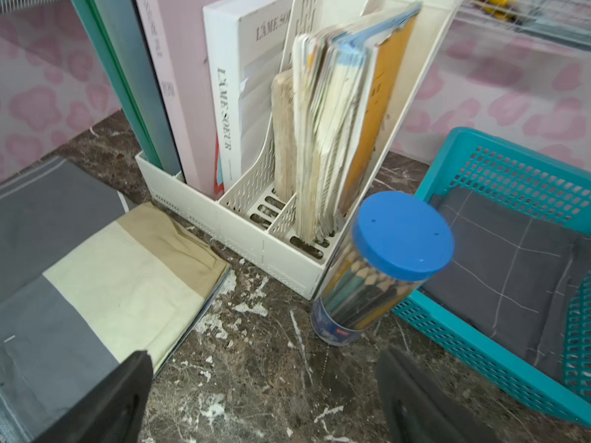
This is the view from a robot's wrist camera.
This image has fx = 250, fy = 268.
The gripper must shift which way to line up with the cloth at (507, 284), left or right? Answer: right
What is the distance that the fingertips are from the white slotted plastic file organiser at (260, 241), in cm? Answer: 23.8 cm
Depth reading at the cloth at (507, 284), in cm? Answer: 33.3 cm
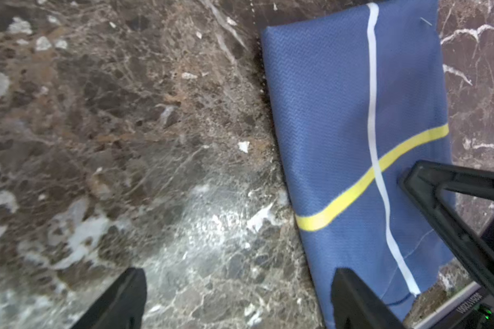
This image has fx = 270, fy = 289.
The gripper must shift which way to line up with the cloth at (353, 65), left or right? Answer: right
Depth reading at the cloth, in cm? Answer: 16.8 cm
